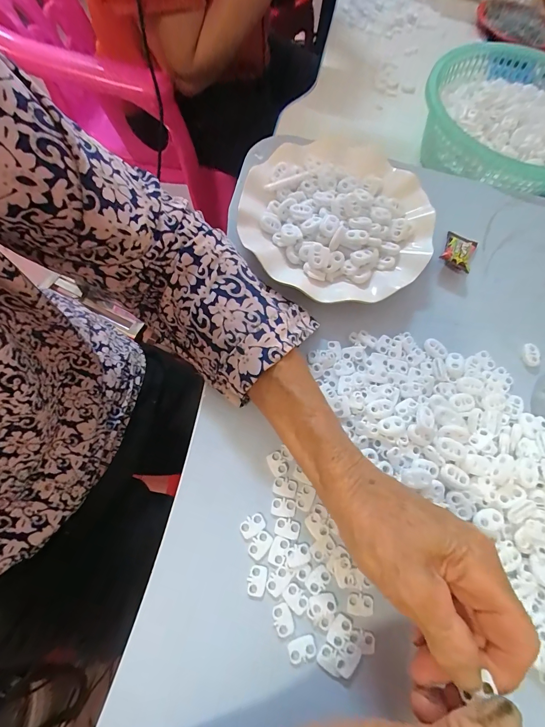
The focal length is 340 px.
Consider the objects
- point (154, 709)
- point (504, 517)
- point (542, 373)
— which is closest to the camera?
point (154, 709)

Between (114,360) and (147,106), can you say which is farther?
(147,106)

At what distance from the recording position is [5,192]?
16.6 cm

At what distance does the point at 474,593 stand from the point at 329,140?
0.542 m

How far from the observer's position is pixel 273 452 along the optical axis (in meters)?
0.262

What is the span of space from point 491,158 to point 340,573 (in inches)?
18.50

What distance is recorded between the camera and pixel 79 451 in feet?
1.091

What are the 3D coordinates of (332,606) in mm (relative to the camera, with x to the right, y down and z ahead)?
(41, 165, 229)

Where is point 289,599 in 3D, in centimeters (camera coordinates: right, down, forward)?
(1.1, 16.0, 22.9)

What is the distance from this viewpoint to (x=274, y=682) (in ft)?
0.695

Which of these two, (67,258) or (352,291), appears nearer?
(67,258)

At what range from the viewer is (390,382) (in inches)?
11.28

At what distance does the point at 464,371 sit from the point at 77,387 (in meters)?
0.365

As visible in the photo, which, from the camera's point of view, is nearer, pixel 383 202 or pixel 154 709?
pixel 154 709

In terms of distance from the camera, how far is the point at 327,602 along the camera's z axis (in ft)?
0.754

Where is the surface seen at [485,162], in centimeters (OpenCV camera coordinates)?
(25.5, -24.0, 40.3)

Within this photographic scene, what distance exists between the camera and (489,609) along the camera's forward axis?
16.6cm

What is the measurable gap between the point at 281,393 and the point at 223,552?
0.120 metres

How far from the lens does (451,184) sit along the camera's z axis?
0.375 meters

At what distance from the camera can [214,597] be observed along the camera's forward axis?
0.745ft

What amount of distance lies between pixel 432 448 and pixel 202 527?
0.607 feet

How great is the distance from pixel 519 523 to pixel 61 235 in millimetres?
370

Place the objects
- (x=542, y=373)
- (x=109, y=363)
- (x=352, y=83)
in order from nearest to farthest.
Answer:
(x=542, y=373), (x=109, y=363), (x=352, y=83)
